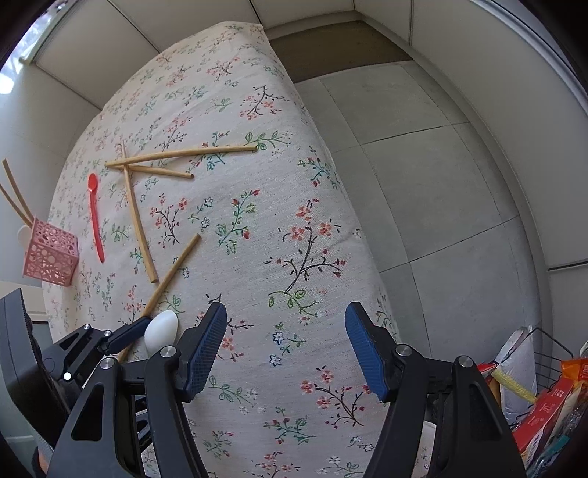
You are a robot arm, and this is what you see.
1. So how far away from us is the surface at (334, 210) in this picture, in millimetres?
165
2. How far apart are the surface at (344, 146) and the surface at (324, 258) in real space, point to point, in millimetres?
451
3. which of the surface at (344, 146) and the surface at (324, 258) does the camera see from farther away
surface at (344, 146)
